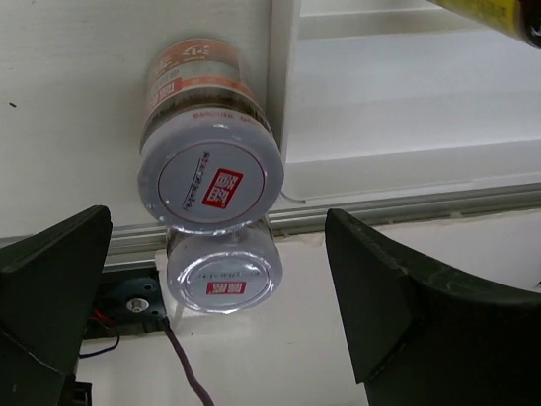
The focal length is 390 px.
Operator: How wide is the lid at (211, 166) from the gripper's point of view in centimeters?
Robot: 5.9 centimetres
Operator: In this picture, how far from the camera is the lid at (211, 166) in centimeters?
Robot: 15.5 centimetres
